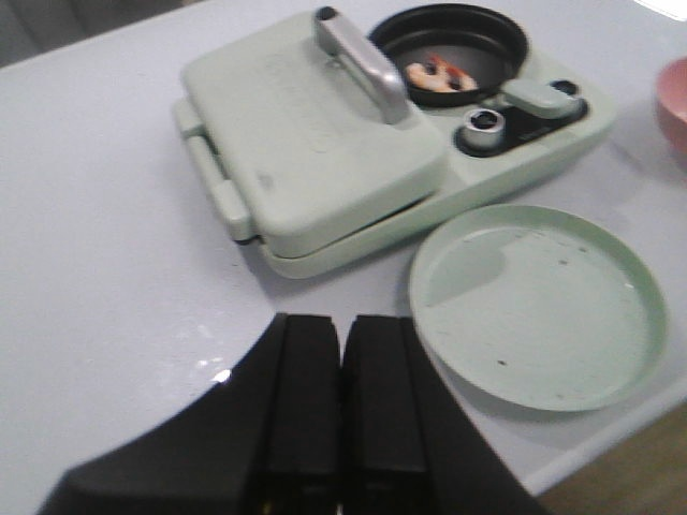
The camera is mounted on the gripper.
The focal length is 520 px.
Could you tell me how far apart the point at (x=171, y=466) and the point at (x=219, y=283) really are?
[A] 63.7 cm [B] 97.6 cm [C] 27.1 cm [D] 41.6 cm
D
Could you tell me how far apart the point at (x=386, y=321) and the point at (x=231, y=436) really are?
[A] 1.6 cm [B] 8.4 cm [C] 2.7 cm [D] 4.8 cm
D
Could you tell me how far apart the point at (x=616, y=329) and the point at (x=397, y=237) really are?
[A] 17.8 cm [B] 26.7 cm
A
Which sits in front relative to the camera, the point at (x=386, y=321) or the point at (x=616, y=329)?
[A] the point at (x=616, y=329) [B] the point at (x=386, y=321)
B
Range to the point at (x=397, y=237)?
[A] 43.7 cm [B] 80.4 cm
A
